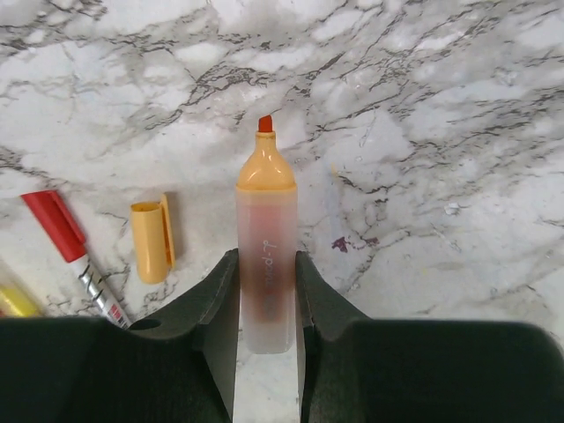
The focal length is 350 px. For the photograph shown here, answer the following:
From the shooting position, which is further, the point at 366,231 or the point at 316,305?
the point at 366,231

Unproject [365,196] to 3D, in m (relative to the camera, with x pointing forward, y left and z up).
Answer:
(0.183, -0.042, 0.010)

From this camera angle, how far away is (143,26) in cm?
16.4

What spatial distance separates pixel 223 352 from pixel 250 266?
4.5 centimetres

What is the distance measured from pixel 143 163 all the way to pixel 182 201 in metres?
0.03

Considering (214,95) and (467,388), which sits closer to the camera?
(467,388)

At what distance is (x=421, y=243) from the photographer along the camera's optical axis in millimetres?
189

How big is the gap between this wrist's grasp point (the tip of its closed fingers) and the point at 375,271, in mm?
74

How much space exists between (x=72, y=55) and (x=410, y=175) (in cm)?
18.0

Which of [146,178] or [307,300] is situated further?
[146,178]

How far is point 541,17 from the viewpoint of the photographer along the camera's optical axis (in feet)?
0.52

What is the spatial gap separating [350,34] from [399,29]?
2.3 cm

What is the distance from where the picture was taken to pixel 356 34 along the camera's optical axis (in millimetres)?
163

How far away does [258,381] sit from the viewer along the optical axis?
21.4 cm

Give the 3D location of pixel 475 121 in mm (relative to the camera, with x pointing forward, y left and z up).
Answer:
(172, -96, 48)

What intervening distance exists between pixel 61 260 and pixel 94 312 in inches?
1.42

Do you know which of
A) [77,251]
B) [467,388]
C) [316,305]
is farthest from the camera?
[77,251]

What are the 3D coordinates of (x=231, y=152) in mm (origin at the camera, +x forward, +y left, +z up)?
(178, 28, 32)

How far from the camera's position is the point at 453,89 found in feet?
0.55

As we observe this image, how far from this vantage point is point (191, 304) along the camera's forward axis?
88 millimetres

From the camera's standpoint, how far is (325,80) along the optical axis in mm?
169

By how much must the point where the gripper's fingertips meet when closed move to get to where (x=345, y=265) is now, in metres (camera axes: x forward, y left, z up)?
(0.044, -0.041, -0.009)

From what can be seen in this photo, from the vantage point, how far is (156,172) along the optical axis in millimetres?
182

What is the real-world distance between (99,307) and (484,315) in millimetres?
221

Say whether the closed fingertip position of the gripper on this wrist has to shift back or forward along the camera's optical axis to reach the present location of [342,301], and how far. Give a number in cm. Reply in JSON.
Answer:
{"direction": "back", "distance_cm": 5.9}

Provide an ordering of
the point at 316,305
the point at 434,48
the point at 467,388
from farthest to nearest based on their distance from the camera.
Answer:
the point at 434,48 → the point at 316,305 → the point at 467,388

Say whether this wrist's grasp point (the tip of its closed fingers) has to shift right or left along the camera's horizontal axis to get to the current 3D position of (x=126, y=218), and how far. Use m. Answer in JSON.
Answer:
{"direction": "left", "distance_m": 0.080}
